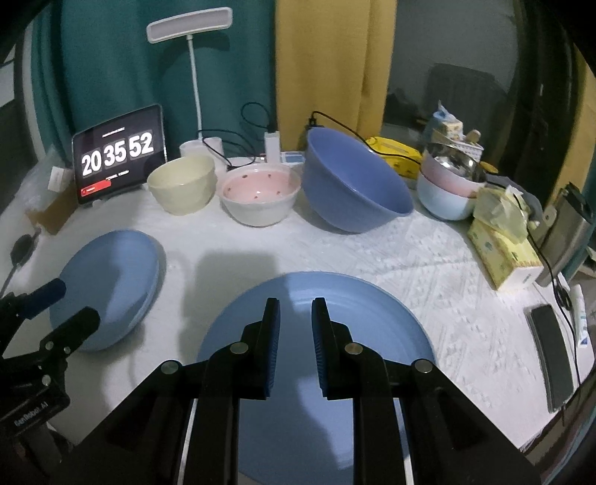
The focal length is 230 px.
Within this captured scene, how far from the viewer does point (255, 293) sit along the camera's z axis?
0.202 metres

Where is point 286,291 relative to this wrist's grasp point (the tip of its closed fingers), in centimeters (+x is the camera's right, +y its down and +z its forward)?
(-0.9, 0.7, 8.4)

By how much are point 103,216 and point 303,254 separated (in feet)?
1.341

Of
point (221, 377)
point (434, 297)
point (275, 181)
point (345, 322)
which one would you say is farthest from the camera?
point (275, 181)

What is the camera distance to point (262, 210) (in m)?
0.281

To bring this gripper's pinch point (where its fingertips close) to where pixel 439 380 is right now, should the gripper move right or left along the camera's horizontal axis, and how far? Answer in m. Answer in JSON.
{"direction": "right", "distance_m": 0.045}

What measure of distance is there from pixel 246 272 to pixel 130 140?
0.414 meters

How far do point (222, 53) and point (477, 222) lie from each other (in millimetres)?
549

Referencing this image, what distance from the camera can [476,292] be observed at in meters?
0.227

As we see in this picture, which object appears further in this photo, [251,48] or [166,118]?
[166,118]

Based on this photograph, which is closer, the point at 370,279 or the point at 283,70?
the point at 370,279

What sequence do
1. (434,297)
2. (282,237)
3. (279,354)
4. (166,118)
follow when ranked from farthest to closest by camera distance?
(166,118), (282,237), (434,297), (279,354)

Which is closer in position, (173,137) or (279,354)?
(279,354)

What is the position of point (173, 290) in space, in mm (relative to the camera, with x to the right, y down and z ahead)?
(-144, 53, 241)

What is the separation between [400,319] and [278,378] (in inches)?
4.86

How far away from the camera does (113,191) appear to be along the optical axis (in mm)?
381

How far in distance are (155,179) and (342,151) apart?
0.313 meters

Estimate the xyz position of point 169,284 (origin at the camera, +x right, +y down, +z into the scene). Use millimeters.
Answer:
(-152, 48, 247)

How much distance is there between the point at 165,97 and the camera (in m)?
0.379

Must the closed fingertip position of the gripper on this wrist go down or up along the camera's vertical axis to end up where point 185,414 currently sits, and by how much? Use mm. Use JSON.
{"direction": "down", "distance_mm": 20}

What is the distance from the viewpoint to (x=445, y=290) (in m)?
0.236

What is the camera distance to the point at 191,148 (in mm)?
403

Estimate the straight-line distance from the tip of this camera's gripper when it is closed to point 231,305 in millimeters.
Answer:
82

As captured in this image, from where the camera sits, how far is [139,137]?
0.377 meters

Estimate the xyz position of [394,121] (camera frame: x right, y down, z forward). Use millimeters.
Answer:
(333, -410, 637)

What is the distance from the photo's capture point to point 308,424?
142mm

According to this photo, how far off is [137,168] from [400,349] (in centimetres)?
55.4
